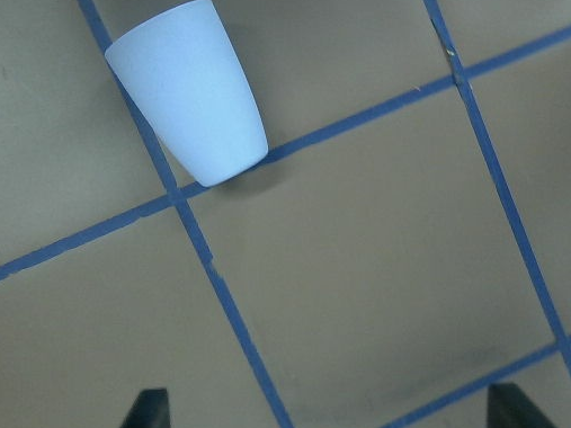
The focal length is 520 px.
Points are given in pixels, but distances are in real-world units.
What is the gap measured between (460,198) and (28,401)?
36.8 cm

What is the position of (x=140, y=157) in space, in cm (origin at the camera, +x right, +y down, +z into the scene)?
(-10.8, -4.2, 38.9)

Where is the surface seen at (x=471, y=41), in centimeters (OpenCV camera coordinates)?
(14.6, -13.6, 40.9)

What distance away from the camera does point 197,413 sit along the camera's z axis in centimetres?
41.2

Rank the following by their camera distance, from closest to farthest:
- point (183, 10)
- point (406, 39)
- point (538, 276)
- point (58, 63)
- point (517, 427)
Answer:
1. point (517, 427)
2. point (183, 10)
3. point (58, 63)
4. point (406, 39)
5. point (538, 276)

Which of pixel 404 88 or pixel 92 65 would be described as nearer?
pixel 92 65

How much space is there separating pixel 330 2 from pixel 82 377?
340 millimetres

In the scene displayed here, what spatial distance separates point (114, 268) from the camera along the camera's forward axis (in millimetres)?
394

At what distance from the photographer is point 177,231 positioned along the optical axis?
0.397 metres

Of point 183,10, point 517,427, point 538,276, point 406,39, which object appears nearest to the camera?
point 517,427

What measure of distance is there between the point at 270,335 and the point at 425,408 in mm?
144

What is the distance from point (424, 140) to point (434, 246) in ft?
0.280

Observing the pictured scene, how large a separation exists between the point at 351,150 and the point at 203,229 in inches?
5.11

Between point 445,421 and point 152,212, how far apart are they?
11.58 inches

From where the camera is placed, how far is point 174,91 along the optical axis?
0.322 m

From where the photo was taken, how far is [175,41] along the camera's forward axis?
31.2cm

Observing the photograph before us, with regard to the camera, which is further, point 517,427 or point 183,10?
point 183,10

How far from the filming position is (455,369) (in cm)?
43.4

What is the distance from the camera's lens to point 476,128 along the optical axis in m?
0.417

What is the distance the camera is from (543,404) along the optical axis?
1.466 ft

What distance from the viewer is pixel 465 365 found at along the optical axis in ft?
1.427

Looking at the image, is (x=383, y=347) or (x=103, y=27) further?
(x=383, y=347)

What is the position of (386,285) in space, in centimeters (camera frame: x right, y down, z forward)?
(8.1, 5.7, 42.1)
